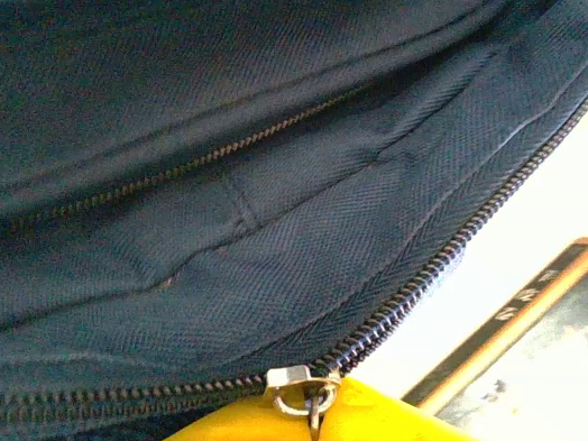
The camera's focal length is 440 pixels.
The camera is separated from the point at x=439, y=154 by 13.0 centimeters.
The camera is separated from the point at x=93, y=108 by 10.5 centimeters.
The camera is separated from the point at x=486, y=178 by 11.8 centimeters.
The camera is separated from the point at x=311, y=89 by 12.8 centimeters.
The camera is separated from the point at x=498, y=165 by 12.1 centimeters.
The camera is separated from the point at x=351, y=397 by 7.9 centimeters.
